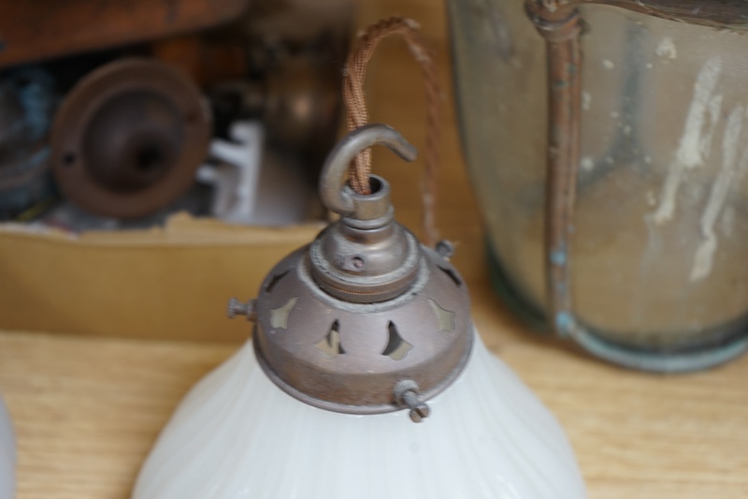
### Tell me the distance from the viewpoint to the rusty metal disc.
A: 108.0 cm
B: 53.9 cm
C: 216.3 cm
B

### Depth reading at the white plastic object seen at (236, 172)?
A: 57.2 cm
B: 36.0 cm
A

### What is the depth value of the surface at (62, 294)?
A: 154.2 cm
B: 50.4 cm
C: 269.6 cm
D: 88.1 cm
B

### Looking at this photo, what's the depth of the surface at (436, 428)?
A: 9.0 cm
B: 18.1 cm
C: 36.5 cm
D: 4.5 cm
C

